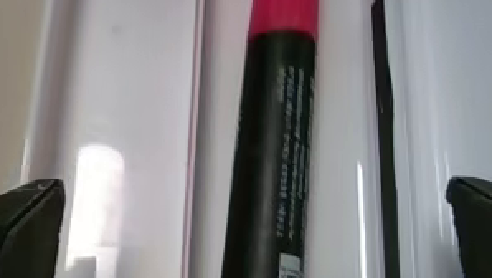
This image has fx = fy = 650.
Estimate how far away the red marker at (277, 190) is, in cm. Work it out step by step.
Real size: about 1.7 cm
Edges: (231, 186), (307, 193)
Apparent size = sqrt((307 - 231)^2 + (193 - 186)^2) = 76 px
Distance = focal length * real size / apparent size = 650 * 1.7 / 76 = 14.5 cm
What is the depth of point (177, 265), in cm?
15.3
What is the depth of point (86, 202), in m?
0.16
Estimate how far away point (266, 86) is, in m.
0.16
